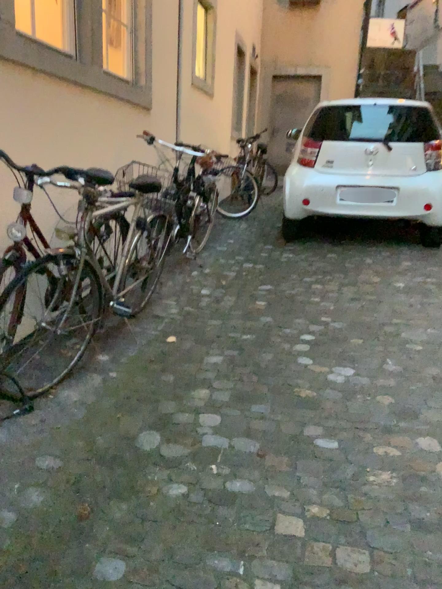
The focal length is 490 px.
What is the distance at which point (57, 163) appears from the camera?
2676mm

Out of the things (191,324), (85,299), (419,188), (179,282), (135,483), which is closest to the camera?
(135,483)

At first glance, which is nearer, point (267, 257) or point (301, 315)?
point (301, 315)

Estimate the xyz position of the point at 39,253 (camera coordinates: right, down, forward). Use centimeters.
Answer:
(-95, -18, 256)

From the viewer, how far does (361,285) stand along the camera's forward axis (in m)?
3.85

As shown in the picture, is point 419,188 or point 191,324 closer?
point 191,324

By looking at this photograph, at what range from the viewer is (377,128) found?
478 cm

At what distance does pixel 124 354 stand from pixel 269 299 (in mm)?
1261

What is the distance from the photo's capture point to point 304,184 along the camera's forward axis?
488cm

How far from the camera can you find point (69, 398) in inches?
87.3

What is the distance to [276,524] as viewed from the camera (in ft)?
5.05

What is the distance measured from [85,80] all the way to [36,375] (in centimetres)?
177

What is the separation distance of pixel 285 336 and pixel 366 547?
154 centimetres

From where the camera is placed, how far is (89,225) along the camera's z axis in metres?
2.68

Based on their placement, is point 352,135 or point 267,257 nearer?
point 267,257

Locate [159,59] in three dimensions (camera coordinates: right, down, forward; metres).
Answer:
(-0.53, -1.98, 4.23)

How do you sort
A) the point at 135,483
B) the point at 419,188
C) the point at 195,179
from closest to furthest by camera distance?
the point at 135,483, the point at 195,179, the point at 419,188

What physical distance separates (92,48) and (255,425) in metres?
2.56

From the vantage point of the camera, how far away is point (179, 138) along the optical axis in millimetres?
4836

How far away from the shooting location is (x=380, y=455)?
6.13ft

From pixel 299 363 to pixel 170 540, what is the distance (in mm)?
1298

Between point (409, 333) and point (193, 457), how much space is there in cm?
169

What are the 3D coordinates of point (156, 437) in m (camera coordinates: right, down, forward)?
(-0.26, 0.61, 1.99)
